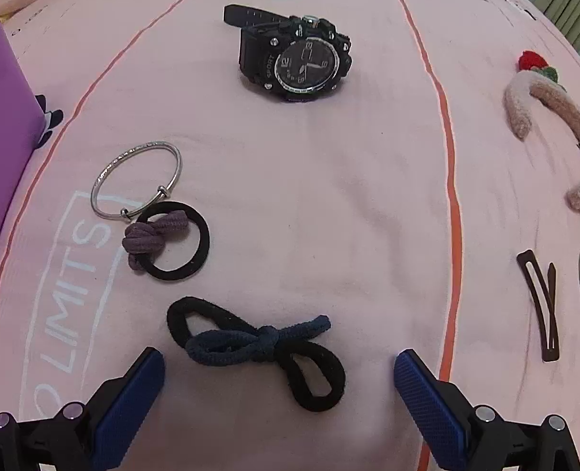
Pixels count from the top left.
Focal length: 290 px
Camera distance of point (x=177, y=40) in inches? No need to be exact. Number only.
Answer: 8
distance from camera to point (x=84, y=132) in inches? No need to be exact. Number only.
Answer: 6
Estimate how far from the lens point (x=273, y=196) is. Report lengths in inches. No need to be exact. Number only.
Answer: 5
Need depth of point (x=287, y=217) from the camera. Report lengths in inches. No need to be exact. Number only.
Answer: 5
Does the gap between the lens and point (x=439, y=357) exceed 8.6 in?
Answer: No.
what's the real distance point (x=84, y=132) to point (x=190, y=61)
Report lengths in inches. No need to be exact. Number only.
Answer: 4
Identify the one closer to the camera: point (x=190, y=61) or point (x=232, y=215).
Answer: point (x=232, y=215)
